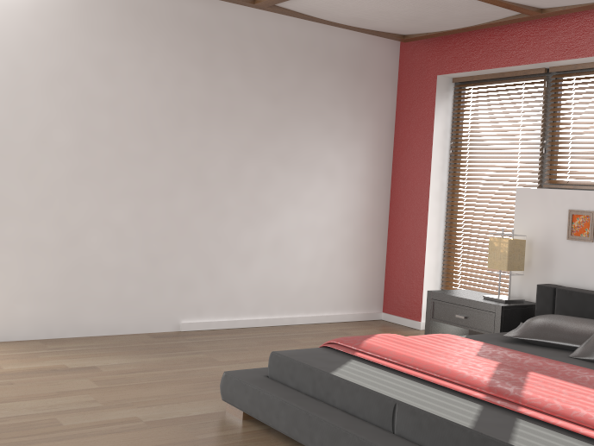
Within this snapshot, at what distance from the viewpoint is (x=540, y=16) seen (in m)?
5.02

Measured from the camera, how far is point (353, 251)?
6.49 m

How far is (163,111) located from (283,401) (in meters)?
2.81

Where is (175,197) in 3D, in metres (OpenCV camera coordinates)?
(-0.87, -0.18, 5.57)

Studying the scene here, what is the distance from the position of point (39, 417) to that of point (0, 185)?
1.92 meters

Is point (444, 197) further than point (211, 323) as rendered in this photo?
Yes

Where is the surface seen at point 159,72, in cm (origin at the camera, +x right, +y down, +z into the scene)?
(-97, -106, 542)

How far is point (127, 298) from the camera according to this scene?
5.43 metres

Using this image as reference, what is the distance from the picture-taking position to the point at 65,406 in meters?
3.69

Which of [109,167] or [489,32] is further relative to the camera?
[489,32]

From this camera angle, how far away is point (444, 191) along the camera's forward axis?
633 cm

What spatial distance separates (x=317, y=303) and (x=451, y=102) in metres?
2.01

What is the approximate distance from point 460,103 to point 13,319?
3.76m

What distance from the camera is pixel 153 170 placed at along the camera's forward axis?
215 inches

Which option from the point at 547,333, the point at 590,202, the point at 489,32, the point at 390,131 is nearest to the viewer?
the point at 547,333

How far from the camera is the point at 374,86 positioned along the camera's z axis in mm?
6483

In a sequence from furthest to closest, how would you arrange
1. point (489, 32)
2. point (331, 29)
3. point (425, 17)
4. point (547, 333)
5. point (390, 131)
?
point (390, 131) > point (331, 29) > point (489, 32) > point (425, 17) > point (547, 333)

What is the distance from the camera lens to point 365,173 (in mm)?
6491

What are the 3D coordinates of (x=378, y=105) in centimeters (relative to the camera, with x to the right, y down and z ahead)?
(71, -101, 652)

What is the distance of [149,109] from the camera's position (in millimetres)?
5408

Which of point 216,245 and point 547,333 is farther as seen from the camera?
point 216,245

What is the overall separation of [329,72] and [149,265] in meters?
2.13

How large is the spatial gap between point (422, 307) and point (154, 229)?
7.49 ft
